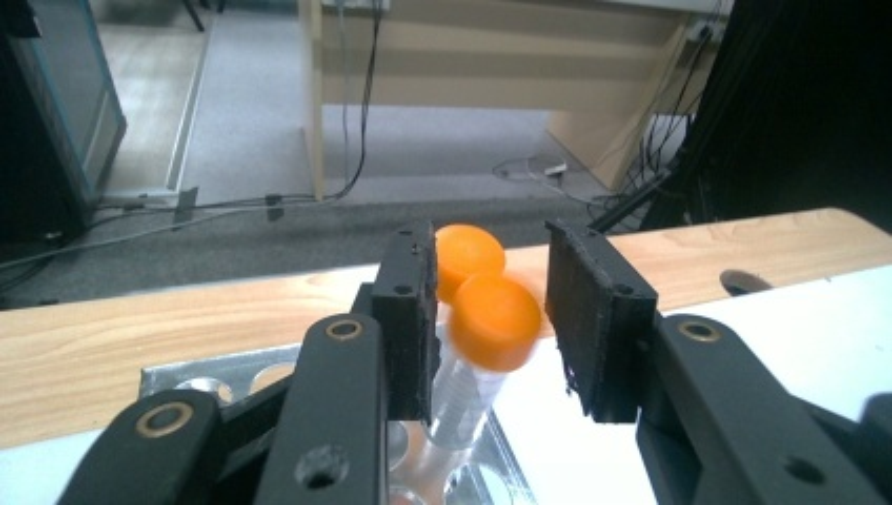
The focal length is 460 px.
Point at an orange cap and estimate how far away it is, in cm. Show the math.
Location: (493, 318)
Edges: (477, 362), (510, 280)
Apparent size = sqrt((510 - 477)^2 + (362 - 280)^2) = 88 px
Actual size ≈ 1.8 cm
Depth = focal length * actual size / apparent size = 460 * 1.8 / 88 = 9.4 cm
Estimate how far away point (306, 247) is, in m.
1.33
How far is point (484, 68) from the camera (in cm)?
140.2
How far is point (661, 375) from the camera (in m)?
0.07
